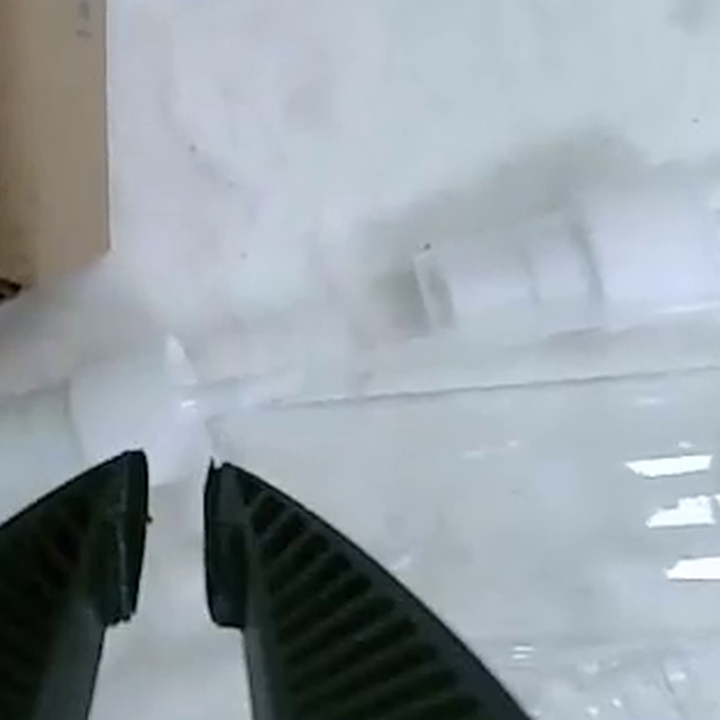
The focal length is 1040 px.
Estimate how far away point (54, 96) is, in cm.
14.3
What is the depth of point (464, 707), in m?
0.095
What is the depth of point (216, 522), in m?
0.135
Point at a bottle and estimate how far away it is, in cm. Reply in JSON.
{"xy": [679, 508], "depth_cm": 18.6}
